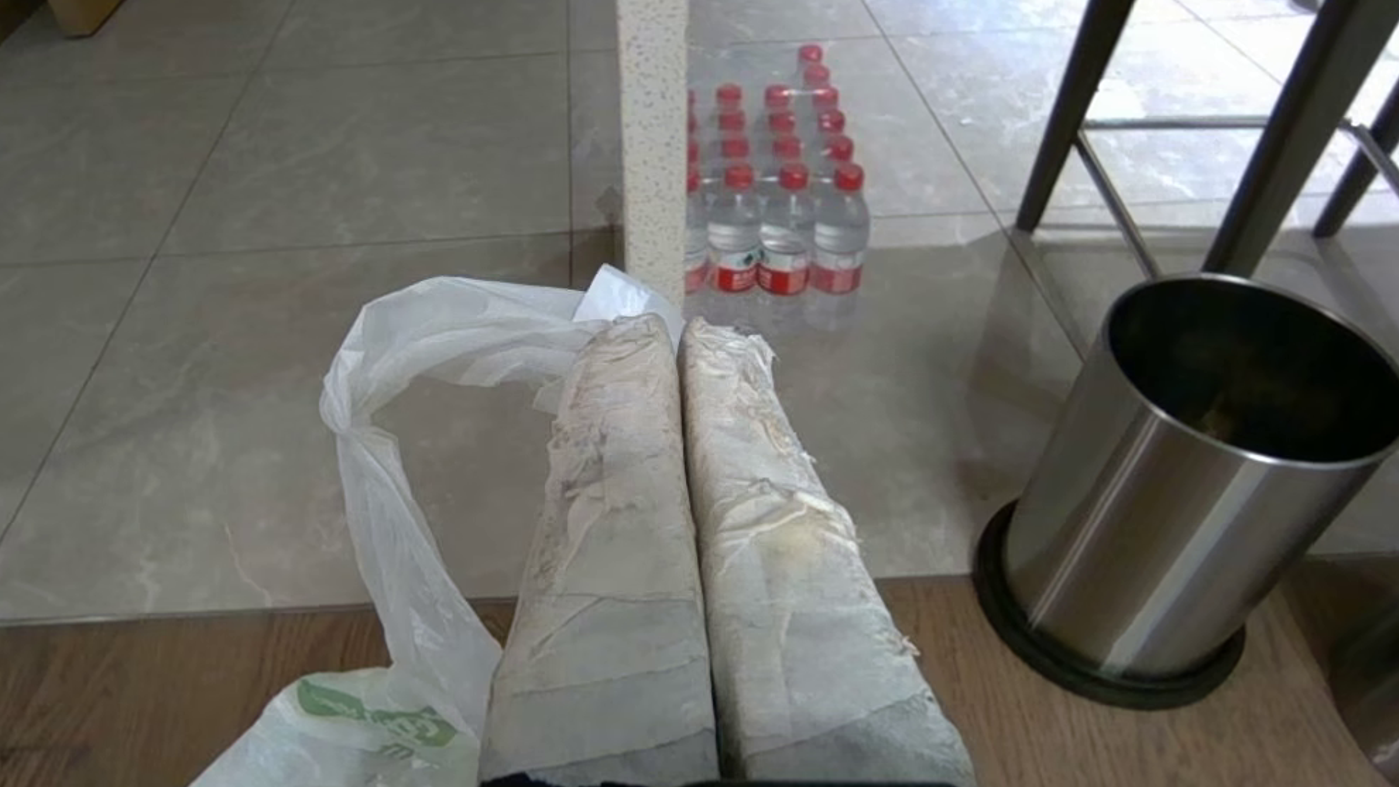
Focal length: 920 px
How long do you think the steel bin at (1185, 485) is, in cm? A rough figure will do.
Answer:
Best guess, 33 centimetres.
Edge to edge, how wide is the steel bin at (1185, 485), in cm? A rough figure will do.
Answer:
Something like 20 centimetres.
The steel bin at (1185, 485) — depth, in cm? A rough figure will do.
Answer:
63 centimetres from the camera.
